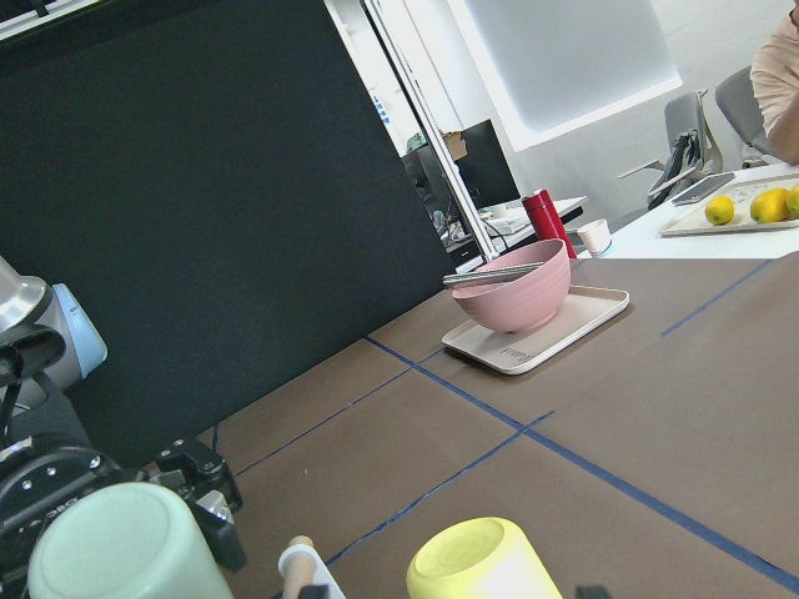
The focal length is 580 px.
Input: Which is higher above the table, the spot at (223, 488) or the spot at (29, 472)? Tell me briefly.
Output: Of the spot at (223, 488) and the spot at (29, 472), the spot at (29, 472) is higher.
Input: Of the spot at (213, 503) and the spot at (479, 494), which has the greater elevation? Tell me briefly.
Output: Of the spot at (213, 503) and the spot at (479, 494), the spot at (213, 503) is higher.
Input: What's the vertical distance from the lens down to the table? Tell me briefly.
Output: The lens's height over the table is 32.0 centimeters.
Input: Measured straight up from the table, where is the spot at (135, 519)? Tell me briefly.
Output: Relative to the table, the height of the spot at (135, 519) is 24.1 centimeters.
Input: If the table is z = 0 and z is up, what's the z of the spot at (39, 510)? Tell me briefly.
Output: Measured up from the table, the spot at (39, 510) is at 25.4 centimeters.
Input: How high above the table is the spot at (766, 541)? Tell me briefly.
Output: Relative to the table, the height of the spot at (766, 541) is 0.0 centimeters.
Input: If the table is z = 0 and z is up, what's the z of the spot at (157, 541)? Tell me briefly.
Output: The spot at (157, 541) is 23.3 centimeters above the table.
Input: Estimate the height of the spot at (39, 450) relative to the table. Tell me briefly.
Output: The spot at (39, 450) is 27.7 centimeters above the table.
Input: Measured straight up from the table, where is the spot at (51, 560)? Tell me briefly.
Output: The spot at (51, 560) is 24.8 centimeters above the table.
